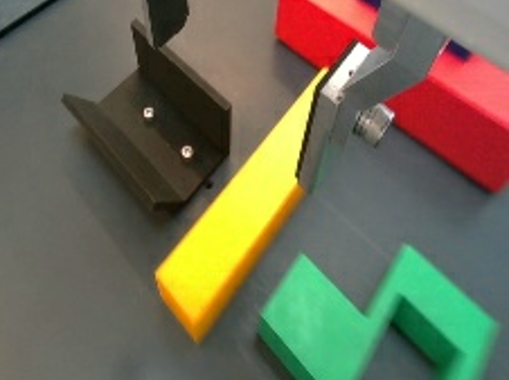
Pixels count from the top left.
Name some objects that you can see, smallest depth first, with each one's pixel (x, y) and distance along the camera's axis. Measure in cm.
- yellow block: [197, 282]; 22.7 cm
- black metal bracket: [163, 129]; 32.1 cm

